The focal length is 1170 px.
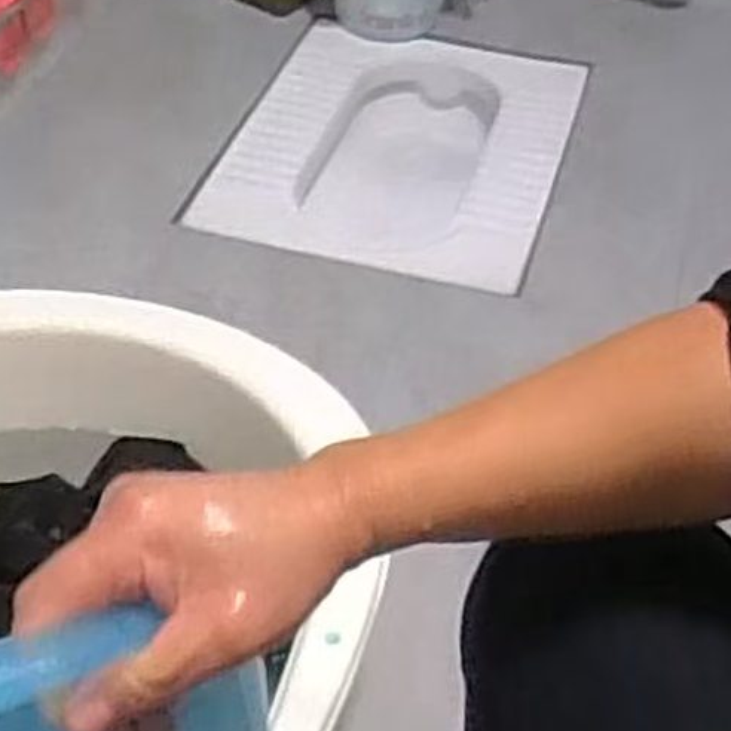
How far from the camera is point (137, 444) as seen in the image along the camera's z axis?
98.1 cm

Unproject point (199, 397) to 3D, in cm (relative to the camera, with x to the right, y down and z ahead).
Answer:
(-14.5, 2.8, 103.5)

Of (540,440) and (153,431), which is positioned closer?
(540,440)

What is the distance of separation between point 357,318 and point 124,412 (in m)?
0.387

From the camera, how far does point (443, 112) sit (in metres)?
1.760

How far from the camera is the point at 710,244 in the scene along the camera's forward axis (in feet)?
4.721

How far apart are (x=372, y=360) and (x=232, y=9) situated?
81.5 cm

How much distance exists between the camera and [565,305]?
1341mm

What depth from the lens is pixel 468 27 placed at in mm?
1803

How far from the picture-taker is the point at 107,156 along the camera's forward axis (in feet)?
5.144

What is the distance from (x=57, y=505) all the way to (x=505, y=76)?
1.075 metres

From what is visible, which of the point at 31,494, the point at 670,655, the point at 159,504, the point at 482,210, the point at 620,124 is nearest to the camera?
the point at 159,504

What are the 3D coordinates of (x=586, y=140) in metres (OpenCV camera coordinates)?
(0.304, -0.311, 1.603)

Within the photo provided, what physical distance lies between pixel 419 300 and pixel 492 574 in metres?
0.887

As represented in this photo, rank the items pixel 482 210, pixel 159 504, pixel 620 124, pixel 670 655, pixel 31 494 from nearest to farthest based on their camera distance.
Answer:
pixel 159 504 < pixel 670 655 < pixel 31 494 < pixel 482 210 < pixel 620 124

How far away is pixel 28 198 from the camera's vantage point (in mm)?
1450

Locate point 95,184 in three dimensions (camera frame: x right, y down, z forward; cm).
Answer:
(-34.7, -23.3, 152.7)

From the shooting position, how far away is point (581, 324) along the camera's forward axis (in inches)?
52.94

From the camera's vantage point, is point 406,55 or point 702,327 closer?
point 702,327

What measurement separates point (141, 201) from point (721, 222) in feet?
2.477

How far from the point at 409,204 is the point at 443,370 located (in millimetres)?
444

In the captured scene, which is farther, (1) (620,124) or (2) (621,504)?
(1) (620,124)

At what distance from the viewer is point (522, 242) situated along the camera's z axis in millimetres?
1428
